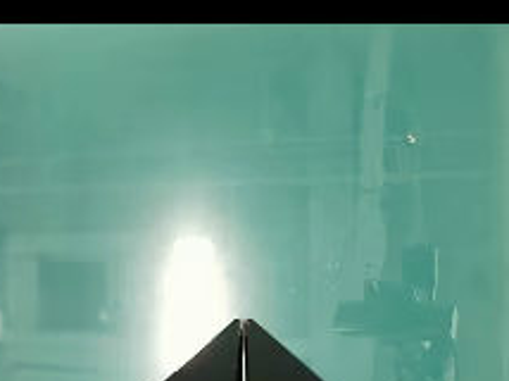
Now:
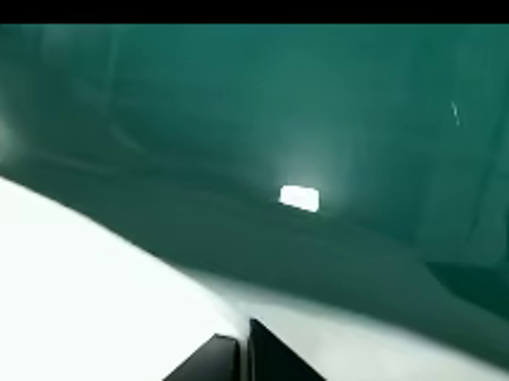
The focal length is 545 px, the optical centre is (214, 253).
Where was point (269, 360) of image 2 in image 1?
on the gripper
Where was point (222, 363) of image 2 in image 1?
on the gripper
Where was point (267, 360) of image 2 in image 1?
on the gripper
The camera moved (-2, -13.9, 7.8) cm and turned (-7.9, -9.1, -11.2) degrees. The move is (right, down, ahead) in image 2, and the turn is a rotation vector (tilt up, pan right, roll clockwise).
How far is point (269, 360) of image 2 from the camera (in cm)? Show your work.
Same point in image 1: it moves with the camera, so can't triangulate
Estimated depth ~ 13.6 cm
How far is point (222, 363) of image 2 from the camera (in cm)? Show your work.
Same point in image 1: it moves with the camera, so can't triangulate
Estimated depth ~ 13.2 cm
